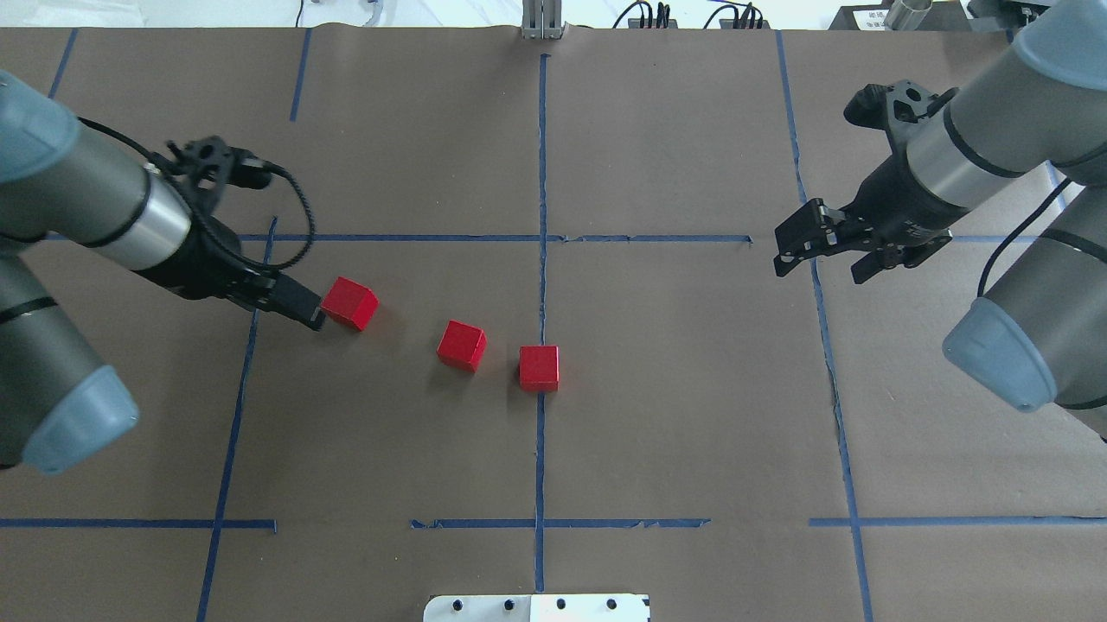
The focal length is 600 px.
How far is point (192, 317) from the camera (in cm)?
85.3
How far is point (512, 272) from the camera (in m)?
0.88
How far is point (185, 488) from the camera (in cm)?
76.4
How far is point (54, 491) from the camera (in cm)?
76.1
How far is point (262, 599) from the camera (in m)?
0.72
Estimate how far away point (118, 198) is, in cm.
43.0
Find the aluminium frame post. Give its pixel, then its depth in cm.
(540, 19), 99.0 cm
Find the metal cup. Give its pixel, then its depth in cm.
(902, 15), 107.8 cm
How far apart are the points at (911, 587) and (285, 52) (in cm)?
121.1
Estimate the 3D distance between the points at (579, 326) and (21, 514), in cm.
74.2
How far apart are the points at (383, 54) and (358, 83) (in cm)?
7.5
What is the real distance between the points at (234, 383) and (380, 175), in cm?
36.6
